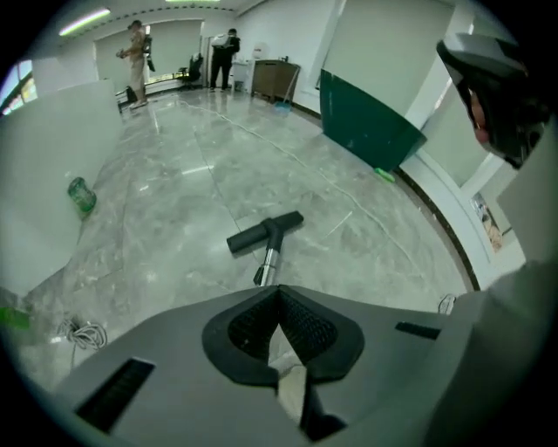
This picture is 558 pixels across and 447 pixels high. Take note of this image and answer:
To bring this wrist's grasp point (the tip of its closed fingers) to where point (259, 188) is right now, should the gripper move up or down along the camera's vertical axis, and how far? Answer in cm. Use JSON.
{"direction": "up", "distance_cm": 18.9}

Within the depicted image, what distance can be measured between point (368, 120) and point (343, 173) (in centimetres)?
62.1

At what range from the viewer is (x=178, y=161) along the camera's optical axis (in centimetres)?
55.4

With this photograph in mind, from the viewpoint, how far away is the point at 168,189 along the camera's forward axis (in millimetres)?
443

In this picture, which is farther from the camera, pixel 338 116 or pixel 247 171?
pixel 338 116

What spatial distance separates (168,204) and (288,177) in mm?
532

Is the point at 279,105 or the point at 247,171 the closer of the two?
the point at 247,171

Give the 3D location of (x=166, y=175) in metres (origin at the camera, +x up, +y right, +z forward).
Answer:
(0.204, -0.517, 0.482)

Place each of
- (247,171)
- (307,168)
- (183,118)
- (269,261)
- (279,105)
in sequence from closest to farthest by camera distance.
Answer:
1. (269,261)
2. (247,171)
3. (307,168)
4. (183,118)
5. (279,105)

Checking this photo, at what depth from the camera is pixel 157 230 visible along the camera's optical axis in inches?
13.63

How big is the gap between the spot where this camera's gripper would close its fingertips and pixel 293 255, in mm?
303

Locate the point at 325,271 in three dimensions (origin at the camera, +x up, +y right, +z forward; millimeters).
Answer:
(-163, 151, 394)

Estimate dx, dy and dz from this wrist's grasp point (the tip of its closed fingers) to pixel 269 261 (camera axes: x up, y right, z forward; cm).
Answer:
(-5.3, -3.0, 22.0)

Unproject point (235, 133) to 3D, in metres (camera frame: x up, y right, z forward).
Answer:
(0.634, -0.309, 0.834)

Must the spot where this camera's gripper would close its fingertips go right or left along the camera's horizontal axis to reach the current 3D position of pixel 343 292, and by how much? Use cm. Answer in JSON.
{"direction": "right", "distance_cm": 19.9}

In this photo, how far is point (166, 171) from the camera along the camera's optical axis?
0.498m

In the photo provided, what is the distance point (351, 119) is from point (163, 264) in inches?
61.50

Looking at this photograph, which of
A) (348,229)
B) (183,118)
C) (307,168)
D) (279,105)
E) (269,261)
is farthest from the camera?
(279,105)

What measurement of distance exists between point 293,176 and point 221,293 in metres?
0.580

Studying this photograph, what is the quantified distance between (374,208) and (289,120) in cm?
135.5

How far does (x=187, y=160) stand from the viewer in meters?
0.568

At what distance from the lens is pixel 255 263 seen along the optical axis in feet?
1.203

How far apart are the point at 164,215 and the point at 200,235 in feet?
0.560

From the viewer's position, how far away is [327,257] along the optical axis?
1.394 feet

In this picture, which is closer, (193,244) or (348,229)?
(193,244)

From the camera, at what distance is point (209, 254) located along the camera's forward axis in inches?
13.80

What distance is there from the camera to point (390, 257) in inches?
18.93
